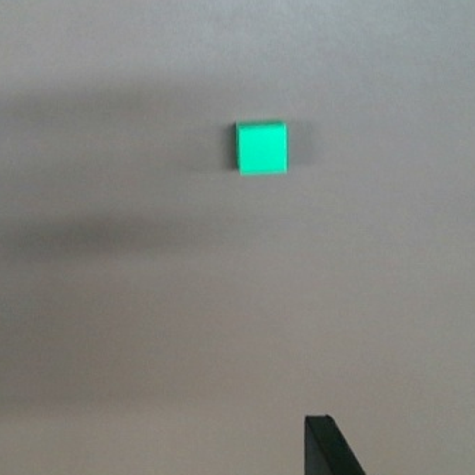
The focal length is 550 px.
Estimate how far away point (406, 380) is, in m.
0.50
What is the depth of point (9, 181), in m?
0.45
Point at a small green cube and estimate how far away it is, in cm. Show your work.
Pixel: (263, 147)
Edges: (262, 122), (262, 174)
Apparent size = 174 - 122 = 52 px
True size ≈ 3.9 cm
Depth = focal length * true size / apparent size = 550 * 3.9 / 52 = 41.2 cm
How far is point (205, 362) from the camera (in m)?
0.50
